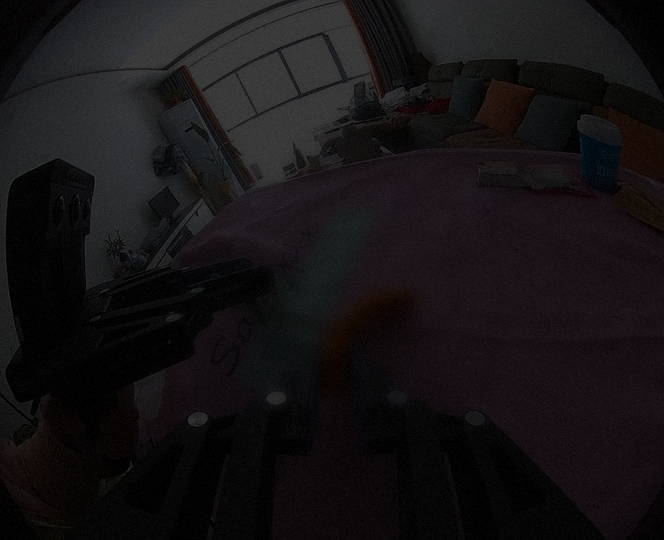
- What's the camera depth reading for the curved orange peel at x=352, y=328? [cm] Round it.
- ~13 cm.
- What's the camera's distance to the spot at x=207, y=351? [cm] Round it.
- ~19 cm.
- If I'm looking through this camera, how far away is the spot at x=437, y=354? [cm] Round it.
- ~12 cm.
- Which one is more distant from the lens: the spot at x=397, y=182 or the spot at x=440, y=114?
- The spot at x=440, y=114.
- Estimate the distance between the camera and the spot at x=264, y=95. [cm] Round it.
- ~367 cm.
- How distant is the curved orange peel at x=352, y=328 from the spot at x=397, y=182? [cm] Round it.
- ~21 cm.
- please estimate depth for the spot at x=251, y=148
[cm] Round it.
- ~406 cm.
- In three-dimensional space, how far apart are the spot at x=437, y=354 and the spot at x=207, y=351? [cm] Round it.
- ~17 cm.
